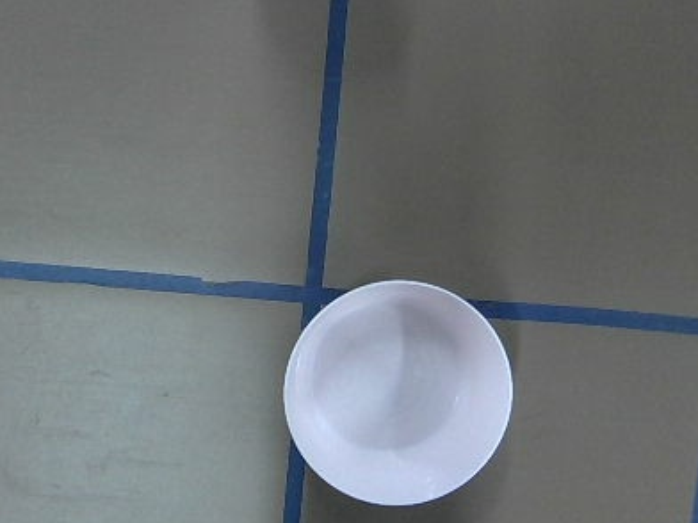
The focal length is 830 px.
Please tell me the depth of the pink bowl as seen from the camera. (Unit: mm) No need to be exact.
About 473mm.
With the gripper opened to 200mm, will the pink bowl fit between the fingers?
Yes.
